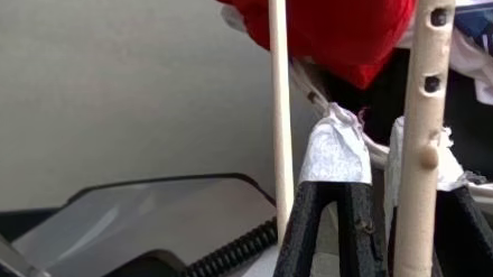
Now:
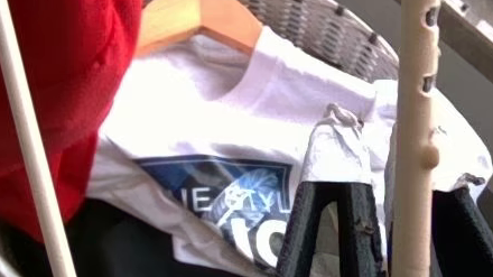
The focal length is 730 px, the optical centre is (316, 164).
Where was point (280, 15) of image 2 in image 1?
out of view
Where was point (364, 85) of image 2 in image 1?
out of view
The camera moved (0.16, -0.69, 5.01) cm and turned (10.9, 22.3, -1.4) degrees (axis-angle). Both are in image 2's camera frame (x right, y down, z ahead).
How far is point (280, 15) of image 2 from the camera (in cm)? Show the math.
In image 1: out of view, so can't triangulate
Depth by eye ≈ 65.7 cm
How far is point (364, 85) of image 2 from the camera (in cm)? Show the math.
In image 1: out of view, so can't triangulate
Depth by eye ≈ 59.5 cm
